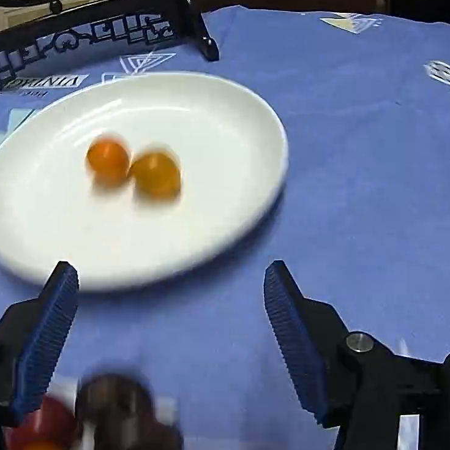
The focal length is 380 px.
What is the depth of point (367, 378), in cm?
6.2
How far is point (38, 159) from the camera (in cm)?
34.9
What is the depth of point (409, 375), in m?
0.065
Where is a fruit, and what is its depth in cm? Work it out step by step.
Pixel: (108, 157)
Edge pixels: (103, 137), (114, 188)
Size in the image = √((114 − 103)² + (188 − 137)²) = 52 px
Real size ≈ 4.3 cm
Depth = focal length × real size / size in the image = 380 × 4.3 / 52 = 31.4 cm
